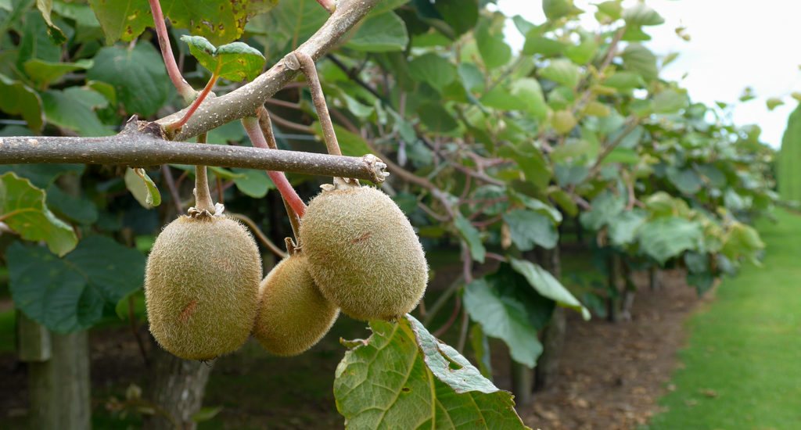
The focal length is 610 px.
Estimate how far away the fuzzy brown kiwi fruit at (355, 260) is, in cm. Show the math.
Edges: (363, 185), (363, 320)
Physical span ≈ 16.1 cm
Span in the image = 320 − 185 = 135 px
Distance from the camera = focal length × physical span / span in the image = 610 × 16.1 / 135 = 72.7 cm
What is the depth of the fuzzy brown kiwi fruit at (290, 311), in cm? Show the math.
Edges: (265, 276), (312, 347)
Physical span ≈ 11.4 cm
Span in the image = √((312 − 265)² + (347 − 276)²) = 85 px
Distance from the camera = focal length × physical span / span in the image = 610 × 11.4 / 85 = 81.8 cm
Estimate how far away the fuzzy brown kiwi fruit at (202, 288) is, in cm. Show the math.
Edges: (202, 216), (202, 361)
Physical span ≈ 18.0 cm
Span in the image = 361 − 216 = 145 px
Distance from the camera = focal length × physical span / span in the image = 610 × 18.0 / 145 = 75.7 cm
